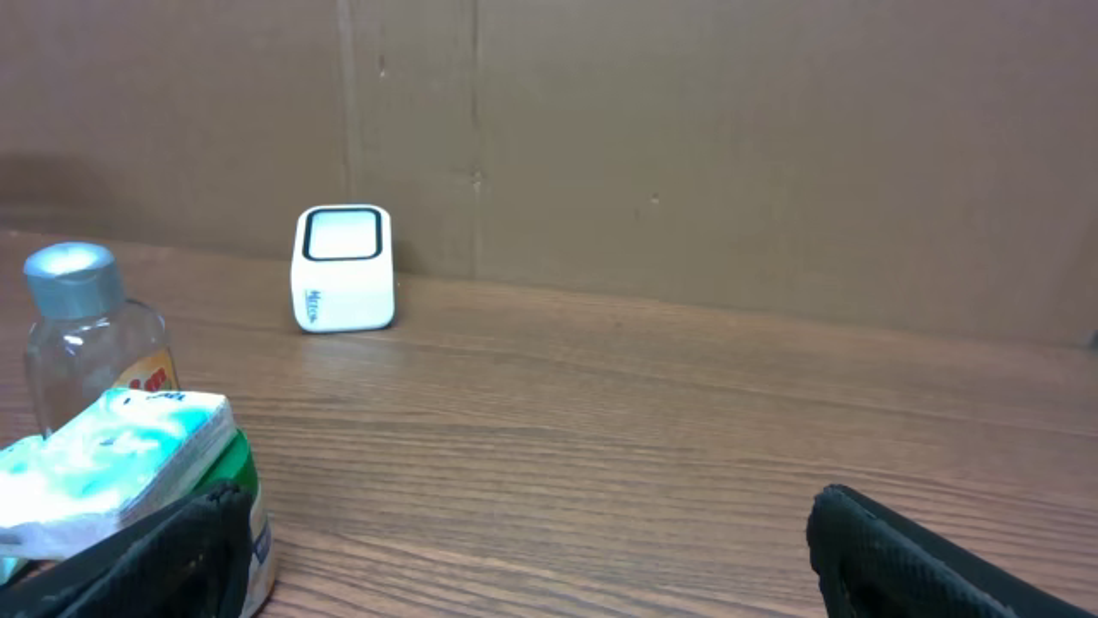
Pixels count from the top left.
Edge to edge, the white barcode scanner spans 8.8 centimetres.
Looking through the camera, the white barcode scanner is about 50.7 centimetres away.
